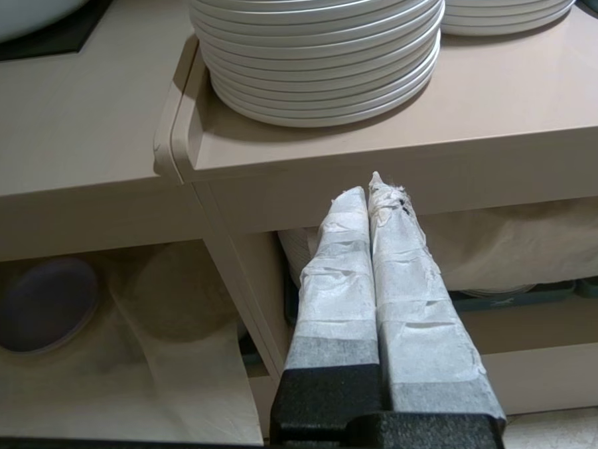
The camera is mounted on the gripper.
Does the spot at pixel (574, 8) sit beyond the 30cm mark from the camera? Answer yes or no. Yes
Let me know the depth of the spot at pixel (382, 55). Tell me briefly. Close to 33.8cm.
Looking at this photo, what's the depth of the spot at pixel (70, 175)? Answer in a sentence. The camera is 39.4cm from the spot at pixel (70, 175).
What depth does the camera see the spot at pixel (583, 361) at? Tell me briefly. 73.4cm.
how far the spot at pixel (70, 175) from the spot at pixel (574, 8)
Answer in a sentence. That's roughly 57.5cm.
